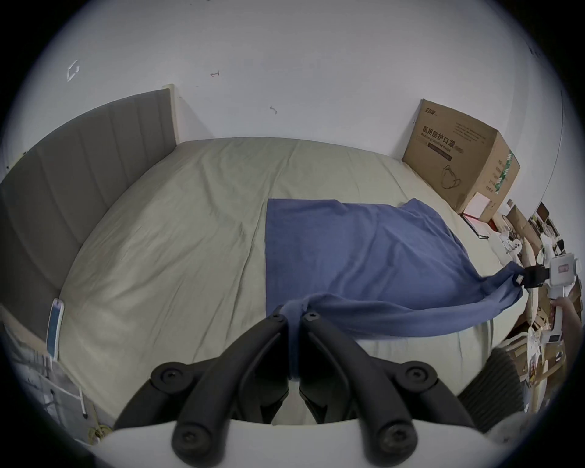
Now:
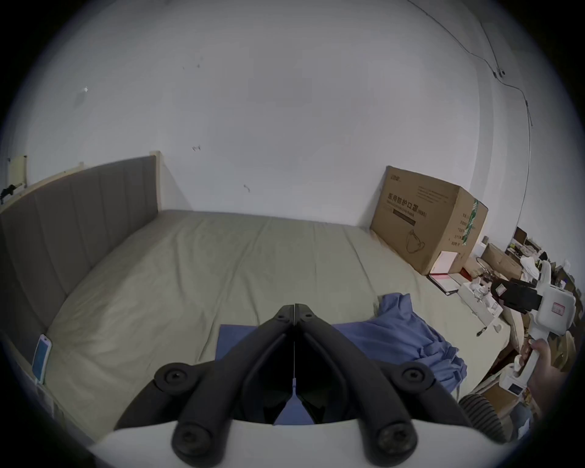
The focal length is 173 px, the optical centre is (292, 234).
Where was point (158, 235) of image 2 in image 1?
[180, 162]
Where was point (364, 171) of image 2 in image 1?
[399, 101]
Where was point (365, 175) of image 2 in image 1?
[399, 104]
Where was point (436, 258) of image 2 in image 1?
[471, 198]
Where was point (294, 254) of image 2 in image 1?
[333, 171]
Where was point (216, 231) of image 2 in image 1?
[244, 151]
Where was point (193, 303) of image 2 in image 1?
[228, 216]
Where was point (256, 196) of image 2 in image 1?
[284, 118]
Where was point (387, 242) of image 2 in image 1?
[421, 176]
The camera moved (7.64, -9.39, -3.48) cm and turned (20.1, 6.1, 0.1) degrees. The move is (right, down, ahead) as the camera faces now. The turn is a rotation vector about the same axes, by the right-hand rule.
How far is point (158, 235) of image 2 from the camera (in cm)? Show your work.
In image 1: (180, 162)
Lens distortion: too large to triangulate
Depth ~ 64.4 cm
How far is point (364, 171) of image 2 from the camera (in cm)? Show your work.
In image 1: (399, 101)
Lens distortion: too large to triangulate
Depth ~ 107.2 cm
